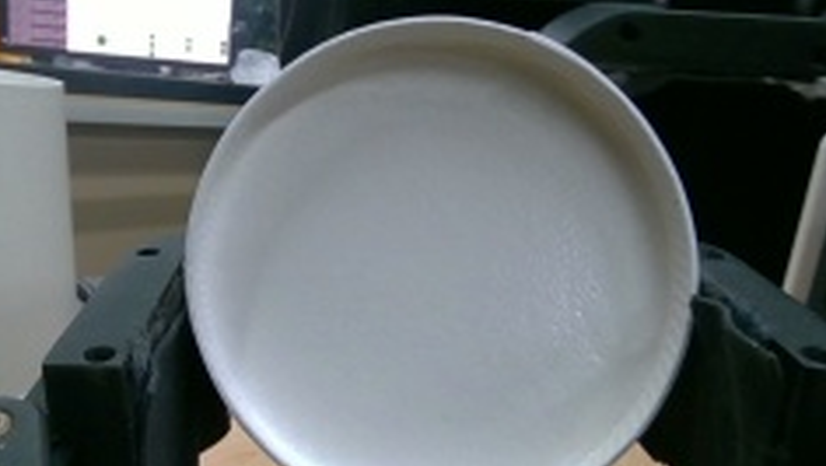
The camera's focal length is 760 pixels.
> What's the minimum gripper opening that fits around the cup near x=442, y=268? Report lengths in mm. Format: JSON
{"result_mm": 57}
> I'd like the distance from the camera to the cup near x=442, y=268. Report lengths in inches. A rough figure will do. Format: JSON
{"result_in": 3}
